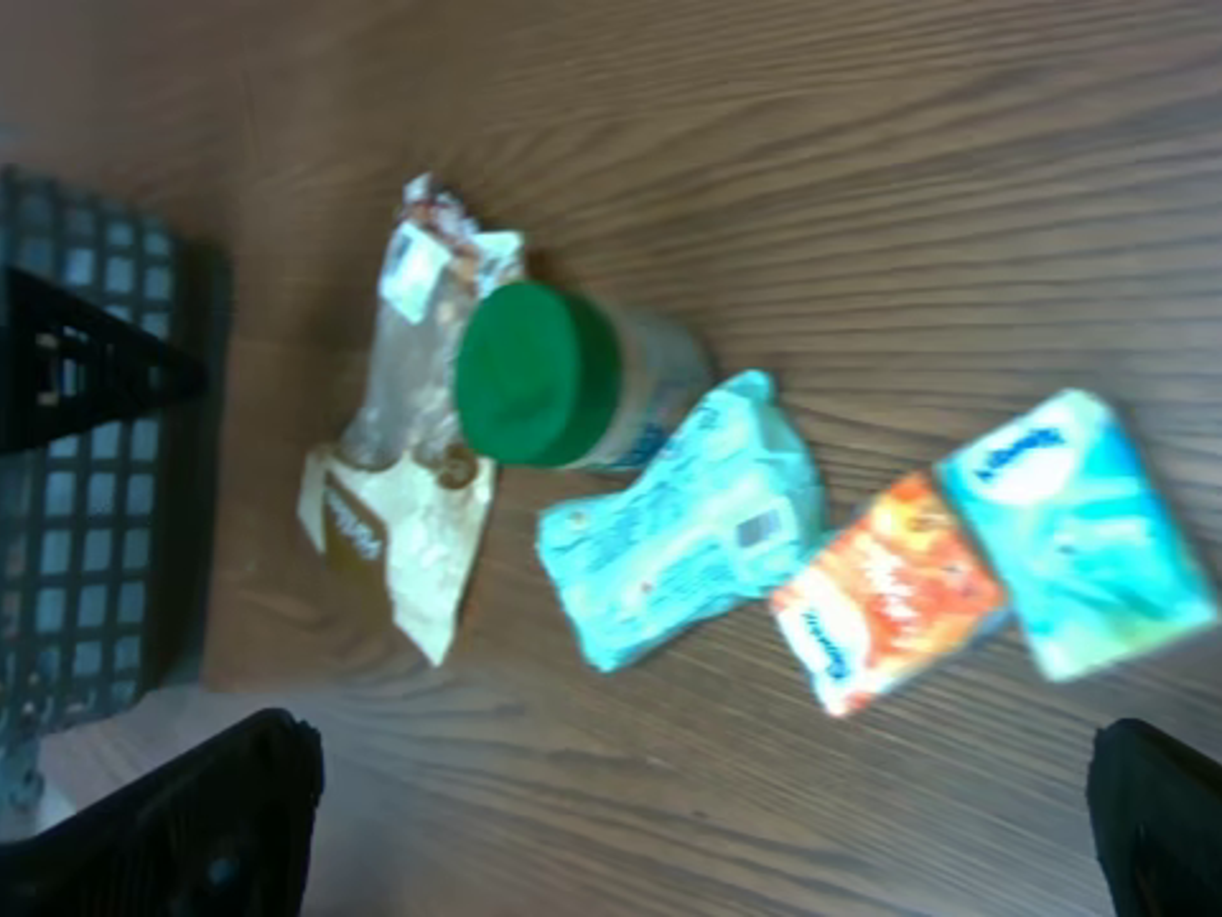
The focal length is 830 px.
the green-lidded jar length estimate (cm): 9
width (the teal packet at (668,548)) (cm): 6
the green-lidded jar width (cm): 6
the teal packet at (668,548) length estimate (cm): 11
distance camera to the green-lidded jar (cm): 28
